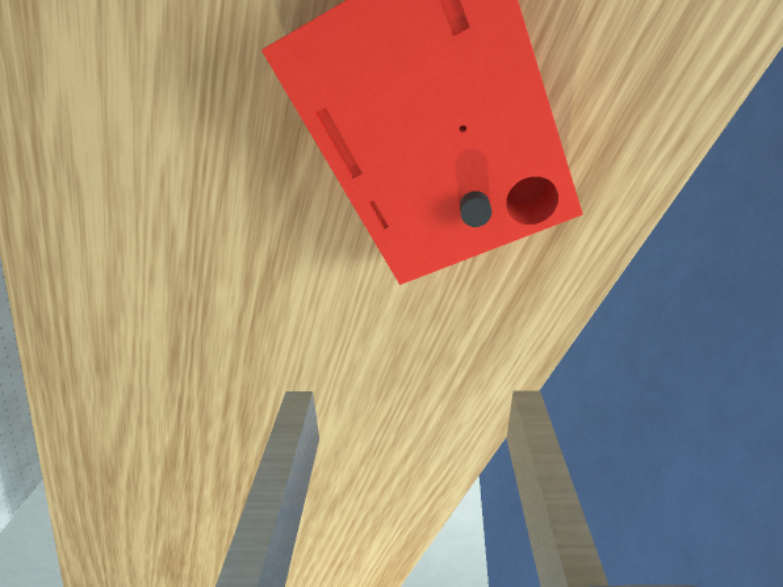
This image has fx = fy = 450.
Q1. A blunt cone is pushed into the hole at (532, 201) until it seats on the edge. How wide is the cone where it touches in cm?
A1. 3.6 cm

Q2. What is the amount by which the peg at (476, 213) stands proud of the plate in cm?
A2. 1.4 cm

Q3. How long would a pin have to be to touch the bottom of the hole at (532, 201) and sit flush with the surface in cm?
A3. 3.9 cm

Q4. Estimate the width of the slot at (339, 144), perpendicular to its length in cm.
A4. 0.8 cm

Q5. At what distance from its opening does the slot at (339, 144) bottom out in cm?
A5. 0.3 cm

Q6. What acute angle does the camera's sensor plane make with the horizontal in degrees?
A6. 35°

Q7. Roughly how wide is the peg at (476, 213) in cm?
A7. 2.1 cm

